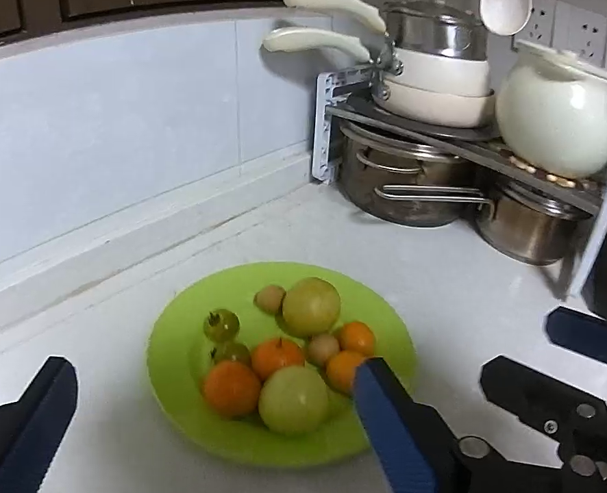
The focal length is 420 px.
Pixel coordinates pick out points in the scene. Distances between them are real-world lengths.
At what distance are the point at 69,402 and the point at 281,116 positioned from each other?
49.9 cm

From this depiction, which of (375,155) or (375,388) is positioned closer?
(375,388)

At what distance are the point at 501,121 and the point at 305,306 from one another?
12.11 inches

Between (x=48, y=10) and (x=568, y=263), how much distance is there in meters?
0.688

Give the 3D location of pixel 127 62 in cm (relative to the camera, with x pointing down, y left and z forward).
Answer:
(-17.5, 15.8, 34.3)

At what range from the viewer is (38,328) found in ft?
1.107

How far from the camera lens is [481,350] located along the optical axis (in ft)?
1.212

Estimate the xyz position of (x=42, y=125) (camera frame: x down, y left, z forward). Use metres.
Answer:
(-0.108, 0.222, 0.304)

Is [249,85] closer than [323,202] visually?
Yes

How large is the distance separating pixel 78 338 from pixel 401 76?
0.459 meters

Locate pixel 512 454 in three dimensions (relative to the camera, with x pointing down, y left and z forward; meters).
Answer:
(0.160, -0.175, 0.276)

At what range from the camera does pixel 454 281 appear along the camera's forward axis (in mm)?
454

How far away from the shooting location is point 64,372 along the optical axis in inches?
3.75

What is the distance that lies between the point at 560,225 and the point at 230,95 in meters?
0.434

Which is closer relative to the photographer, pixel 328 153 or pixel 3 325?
pixel 3 325

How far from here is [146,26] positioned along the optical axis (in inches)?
13.77

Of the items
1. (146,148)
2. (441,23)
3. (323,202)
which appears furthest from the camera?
(323,202)

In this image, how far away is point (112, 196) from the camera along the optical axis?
392 millimetres

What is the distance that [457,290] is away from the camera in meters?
0.441

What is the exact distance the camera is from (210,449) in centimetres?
25.0

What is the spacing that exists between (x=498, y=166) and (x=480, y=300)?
145 millimetres

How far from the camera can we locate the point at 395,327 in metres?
0.362

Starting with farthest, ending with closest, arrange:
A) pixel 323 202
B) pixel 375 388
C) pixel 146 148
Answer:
1. pixel 323 202
2. pixel 146 148
3. pixel 375 388
